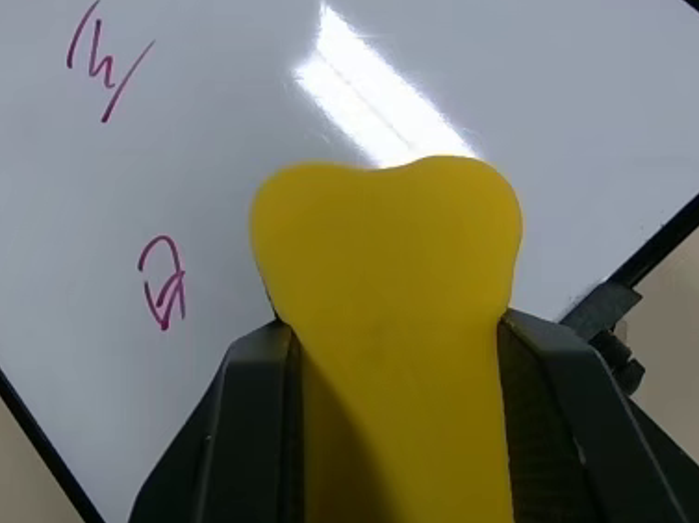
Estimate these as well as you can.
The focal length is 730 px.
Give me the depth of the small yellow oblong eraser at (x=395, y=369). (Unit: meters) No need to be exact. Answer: 0.09
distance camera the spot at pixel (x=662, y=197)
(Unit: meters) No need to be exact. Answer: 0.13
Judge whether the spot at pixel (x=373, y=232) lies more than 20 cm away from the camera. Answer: No.
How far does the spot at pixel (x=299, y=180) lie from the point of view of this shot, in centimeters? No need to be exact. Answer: 10
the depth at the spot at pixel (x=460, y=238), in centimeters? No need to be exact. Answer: 10
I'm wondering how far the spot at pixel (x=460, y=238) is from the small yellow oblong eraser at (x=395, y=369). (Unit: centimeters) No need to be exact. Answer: 2
